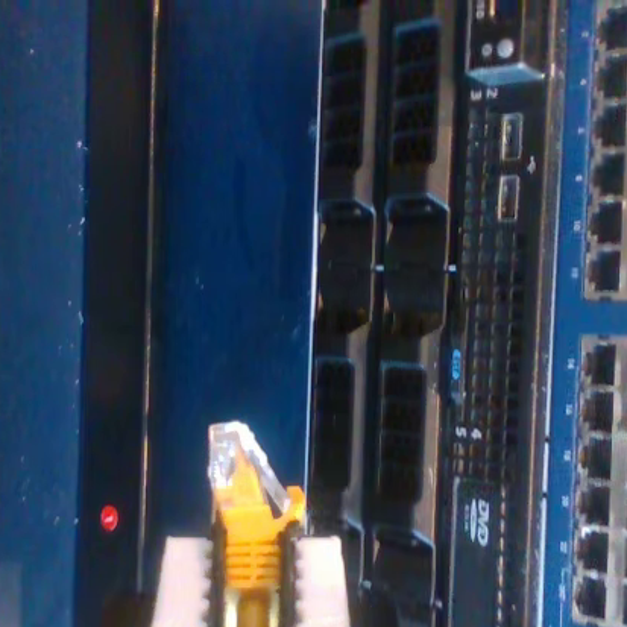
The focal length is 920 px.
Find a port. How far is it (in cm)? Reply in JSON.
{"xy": [512, 125], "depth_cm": 28.9}
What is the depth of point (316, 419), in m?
0.336
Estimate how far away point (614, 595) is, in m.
0.284
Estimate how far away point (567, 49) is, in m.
0.280
